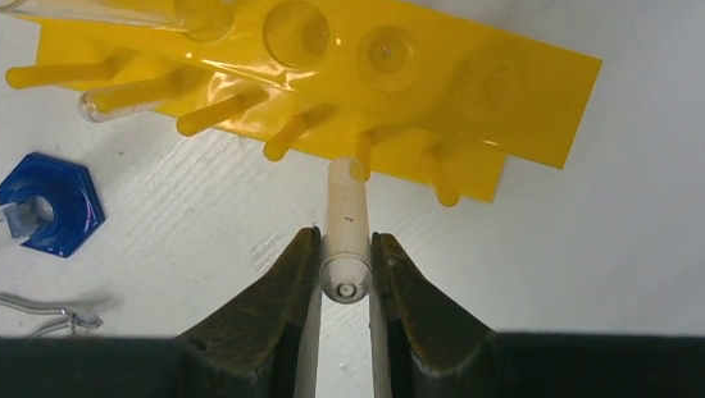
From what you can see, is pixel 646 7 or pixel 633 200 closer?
pixel 646 7

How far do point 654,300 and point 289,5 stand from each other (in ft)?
0.805

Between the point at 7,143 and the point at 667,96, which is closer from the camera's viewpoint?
the point at 667,96

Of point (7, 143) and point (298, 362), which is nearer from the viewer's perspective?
point (298, 362)

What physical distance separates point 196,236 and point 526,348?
11.08 inches

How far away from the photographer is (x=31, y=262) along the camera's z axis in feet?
1.009

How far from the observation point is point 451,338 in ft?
0.254

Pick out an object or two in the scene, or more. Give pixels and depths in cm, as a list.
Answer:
- yellow rack (483, 83): 18.5 cm

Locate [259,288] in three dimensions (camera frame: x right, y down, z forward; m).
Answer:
(-0.017, 0.016, 0.100)

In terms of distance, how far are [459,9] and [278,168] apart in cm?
11.9

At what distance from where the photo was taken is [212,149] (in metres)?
0.286

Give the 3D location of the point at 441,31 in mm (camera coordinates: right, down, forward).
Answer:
(30, -56, 182)

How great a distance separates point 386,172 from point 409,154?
0.015m

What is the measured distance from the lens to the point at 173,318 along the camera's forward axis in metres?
0.312

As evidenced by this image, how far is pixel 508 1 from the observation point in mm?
260

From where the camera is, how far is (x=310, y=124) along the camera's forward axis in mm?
270

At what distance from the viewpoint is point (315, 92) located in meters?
0.192

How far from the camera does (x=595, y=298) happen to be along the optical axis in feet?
0.977
